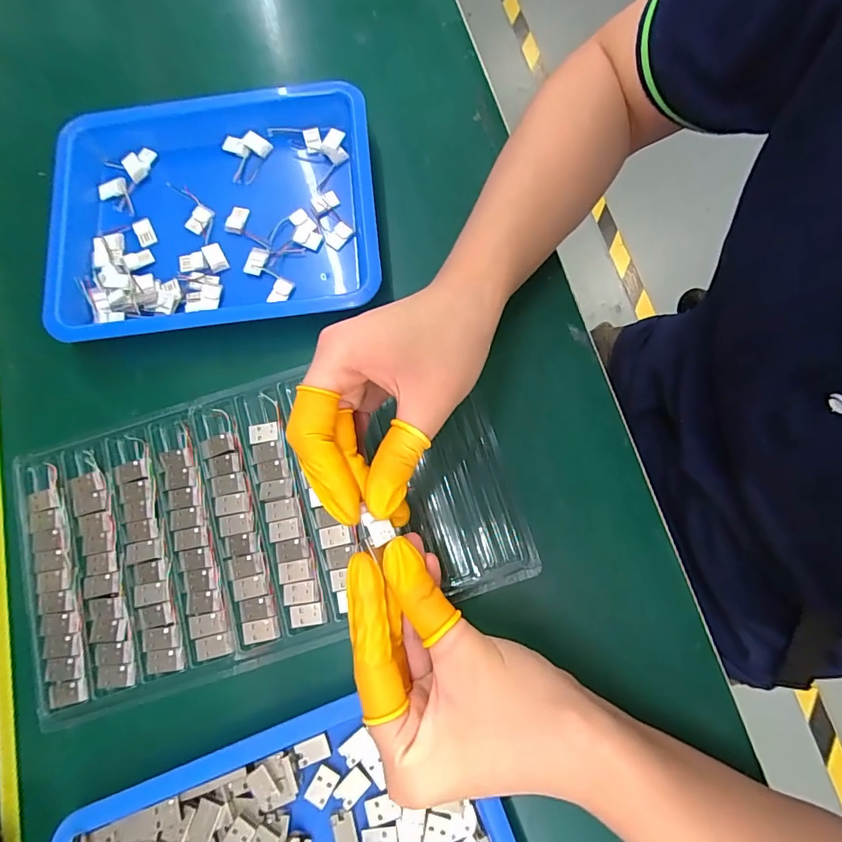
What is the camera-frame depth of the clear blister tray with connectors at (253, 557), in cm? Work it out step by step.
Edges: (26, 601), (500, 447)
Physical size parallel to the image plane ≈ 30.4 cm
Apparent size = √((500 - 26)² + (601 - 447)²) = 498 px
Focal length ≈ 460 px
Distance = focal length × physical size / apparent size = 460 × 30.4 / 498 = 28.1 cm
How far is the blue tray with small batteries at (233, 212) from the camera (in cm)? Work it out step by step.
Edges: (49, 231), (374, 190)
Physical size parallel to the image plane ≈ 22.1 cm
Apparent size = √((374 - 49)² + (231 - 190)²) = 328 px
Distance = focal length × physical size / apparent size = 460 × 22.1 / 328 = 31.0 cm
